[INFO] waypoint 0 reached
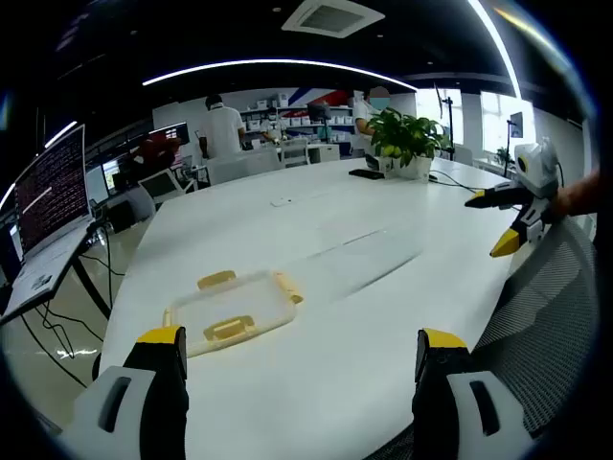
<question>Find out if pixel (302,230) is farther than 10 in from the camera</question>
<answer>Yep</answer>
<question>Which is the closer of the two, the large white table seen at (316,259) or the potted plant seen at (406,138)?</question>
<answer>The large white table</answer>
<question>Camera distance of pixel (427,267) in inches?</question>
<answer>11.3 in</answer>
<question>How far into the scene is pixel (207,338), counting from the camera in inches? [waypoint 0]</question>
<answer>7.4 in</answer>
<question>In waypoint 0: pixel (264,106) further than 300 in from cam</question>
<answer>Nope</answer>
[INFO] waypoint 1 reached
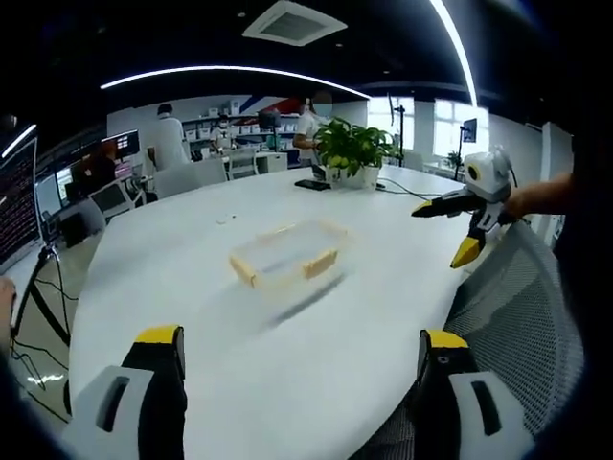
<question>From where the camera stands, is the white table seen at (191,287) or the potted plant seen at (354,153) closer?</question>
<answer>The white table</answer>
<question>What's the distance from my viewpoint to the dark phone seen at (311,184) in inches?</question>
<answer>35.7 in</answer>
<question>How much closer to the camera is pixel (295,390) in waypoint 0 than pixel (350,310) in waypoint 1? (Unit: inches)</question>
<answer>4.6 in</answer>
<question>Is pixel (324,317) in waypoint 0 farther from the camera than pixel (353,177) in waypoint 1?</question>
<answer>Nope</answer>
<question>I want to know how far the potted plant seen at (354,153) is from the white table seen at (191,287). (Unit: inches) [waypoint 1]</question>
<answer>31.1 in</answer>
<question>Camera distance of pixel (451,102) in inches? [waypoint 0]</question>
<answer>55.5 in</answer>
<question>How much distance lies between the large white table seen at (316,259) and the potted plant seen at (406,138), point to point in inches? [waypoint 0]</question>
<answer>28.1 in</answer>
